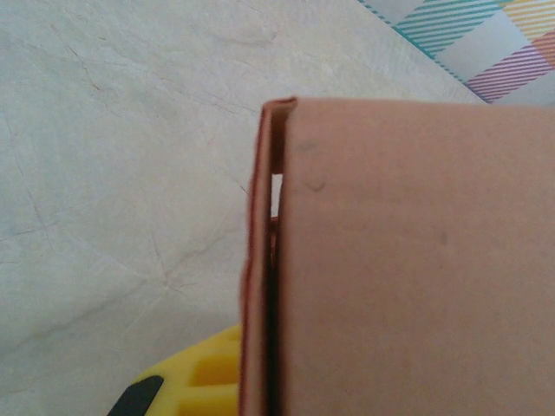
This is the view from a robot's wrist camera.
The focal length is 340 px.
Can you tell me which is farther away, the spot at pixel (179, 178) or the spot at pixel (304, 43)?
The spot at pixel (304, 43)
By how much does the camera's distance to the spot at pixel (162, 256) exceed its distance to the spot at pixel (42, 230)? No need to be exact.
1 inch
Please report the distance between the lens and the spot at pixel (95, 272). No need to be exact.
5 inches
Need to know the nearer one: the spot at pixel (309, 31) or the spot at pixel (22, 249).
The spot at pixel (22, 249)
